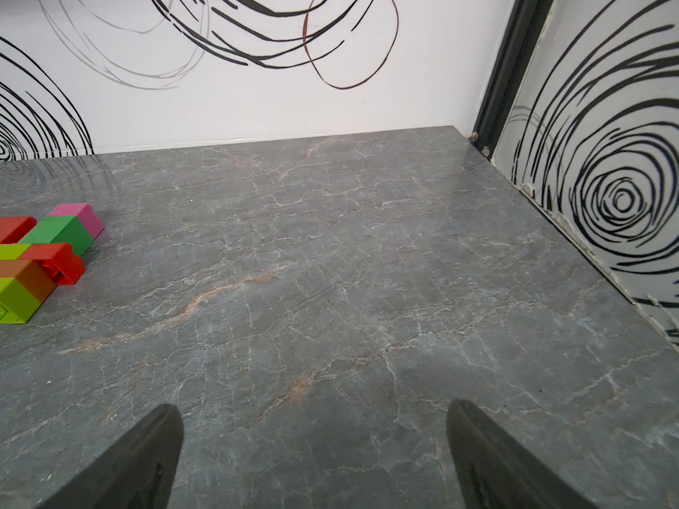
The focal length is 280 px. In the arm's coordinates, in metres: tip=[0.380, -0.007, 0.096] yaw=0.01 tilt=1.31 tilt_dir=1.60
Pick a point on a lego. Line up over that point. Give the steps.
Lego: pixel (23, 271)
Where the gripper would land: (323, 484)
Offset right in the picture ≈ -0.241 m
Offset up in the picture ≈ 0.123 m
Picture right, in the arm's axes = (cos(yaw), sin(yaw)) = (cos(0.01), sin(0.01)) = (1.000, 0.010)
Picture up, in the arm's axes = (-sin(yaw), cos(yaw)) = (-0.010, 1.000)
Move = offset right × picture right + offset up × picture up = -0.241 × (1.000, 0.010) + 0.123 × (-0.010, 1.000) = (-0.242, 0.121) m
Target = tip + move = (0.380, -0.007) + (-0.242, 0.121) = (0.138, 0.114) m
Distance to move = √((-0.242)² + 0.121²) = 0.271 m
Lined up to begin with (within 0.02 m)? 0.271 ≥ 0.02, so no
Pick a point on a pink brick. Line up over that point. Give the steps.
Pink brick: pixel (65, 209)
Where the gripper would land: (323, 484)
Offset right in the picture ≈ -0.256 m
Offset up in the picture ≈ 0.203 m
Picture right, in the arm's axes = (cos(yaw), sin(yaw)) = (cos(0.01), sin(0.01)) = (1.000, 0.010)
Picture up, in the arm's axes = (-sin(yaw), cos(yaw)) = (-0.010, 1.000)
Move = offset right × picture right + offset up × picture up = -0.256 × (1.000, 0.010) + 0.203 × (-0.010, 1.000) = (-0.258, 0.200) m
Target = tip + move = (0.380, -0.007) + (-0.258, 0.200) = (0.122, 0.193) m
Distance to move = √((-0.258)² + 0.200²) = 0.326 m
Lined up to begin with (within 0.02 m)? 0.326 ≥ 0.02, so no
